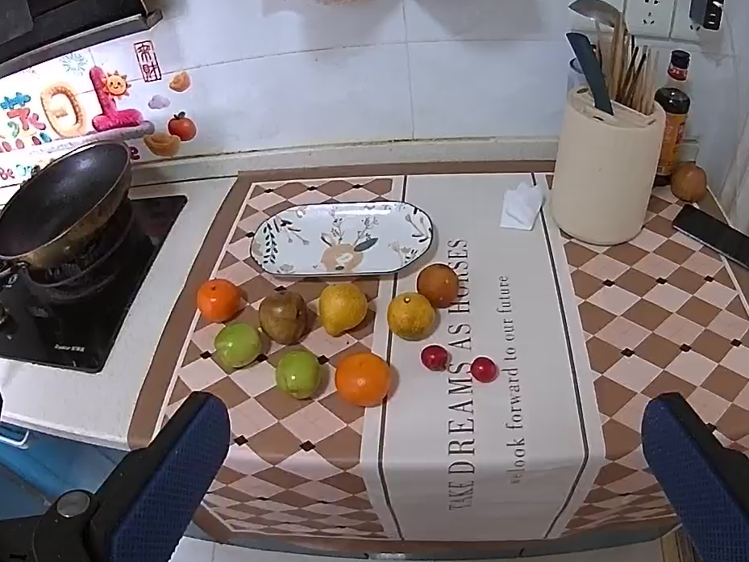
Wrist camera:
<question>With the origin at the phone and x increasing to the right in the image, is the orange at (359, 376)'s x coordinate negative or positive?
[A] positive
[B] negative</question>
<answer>B</answer>
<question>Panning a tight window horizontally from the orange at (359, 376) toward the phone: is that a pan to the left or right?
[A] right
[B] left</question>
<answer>A</answer>
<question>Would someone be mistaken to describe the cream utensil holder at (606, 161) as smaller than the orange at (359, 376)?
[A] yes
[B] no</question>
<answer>A</answer>
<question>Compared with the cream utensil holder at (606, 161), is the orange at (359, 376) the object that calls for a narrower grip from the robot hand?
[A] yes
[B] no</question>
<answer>A</answer>
